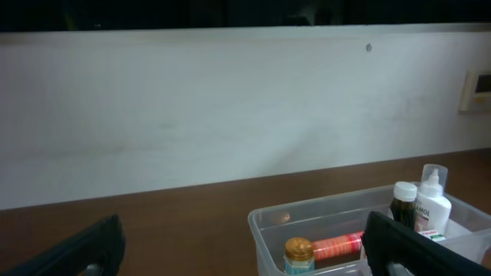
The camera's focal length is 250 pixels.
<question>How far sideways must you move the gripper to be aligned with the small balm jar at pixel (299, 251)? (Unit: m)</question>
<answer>Roughly 0.075 m right.</answer>
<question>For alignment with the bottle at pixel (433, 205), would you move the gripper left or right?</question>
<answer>The bottle at pixel (433, 205)? right.</answer>
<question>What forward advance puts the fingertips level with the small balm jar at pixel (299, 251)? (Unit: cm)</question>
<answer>17.3 cm forward.</answer>
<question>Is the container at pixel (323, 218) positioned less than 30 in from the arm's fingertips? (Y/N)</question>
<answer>Y.</answer>
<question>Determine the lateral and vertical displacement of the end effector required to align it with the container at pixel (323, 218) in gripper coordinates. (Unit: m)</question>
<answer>Shift 0.123 m right and 0.217 m down.</answer>
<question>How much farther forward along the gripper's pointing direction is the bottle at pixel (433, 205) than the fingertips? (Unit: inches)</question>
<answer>About 8.7 in.</answer>
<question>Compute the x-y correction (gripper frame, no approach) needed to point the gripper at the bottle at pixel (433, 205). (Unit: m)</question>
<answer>Move 0.285 m right and 0.185 m down.</answer>
